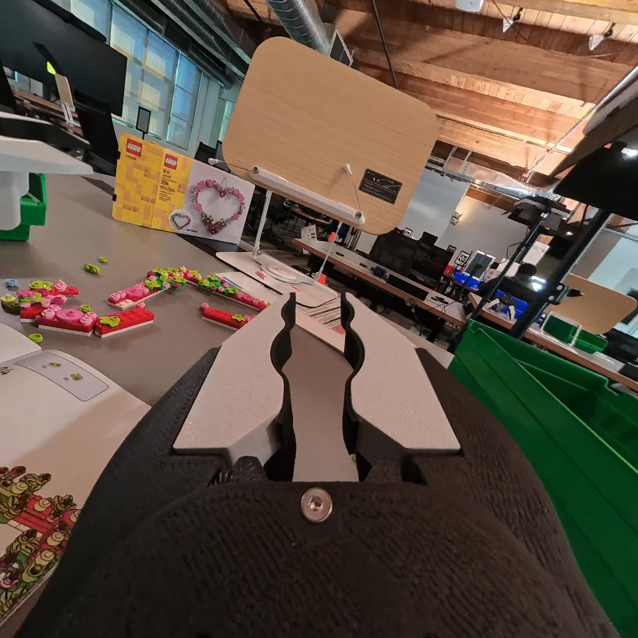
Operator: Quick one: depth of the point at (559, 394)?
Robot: About 0.380 metres
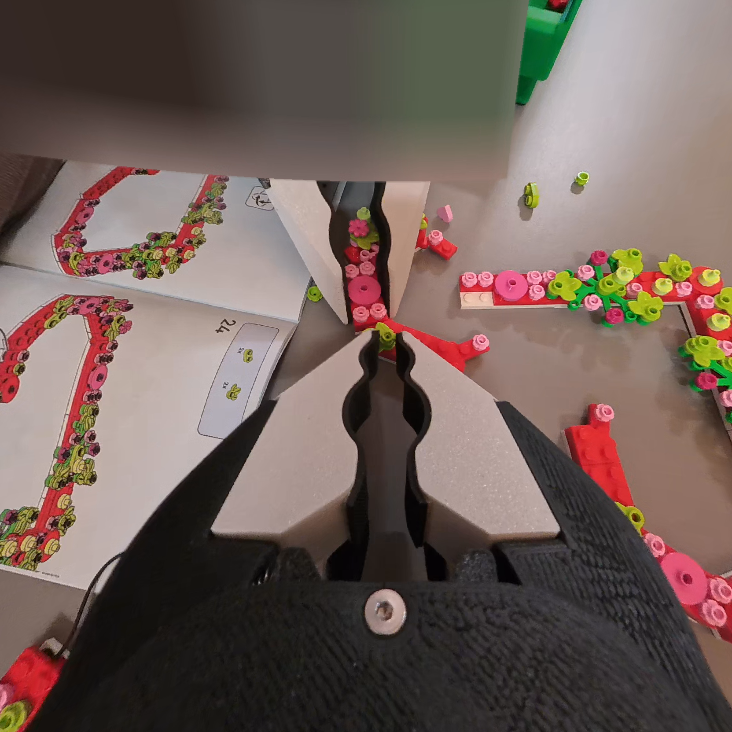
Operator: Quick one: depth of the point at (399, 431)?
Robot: About 0.155 metres
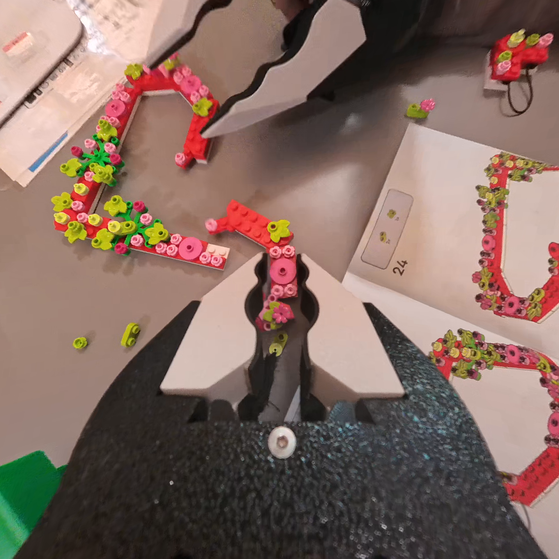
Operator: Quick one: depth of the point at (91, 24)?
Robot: About 0.217 metres
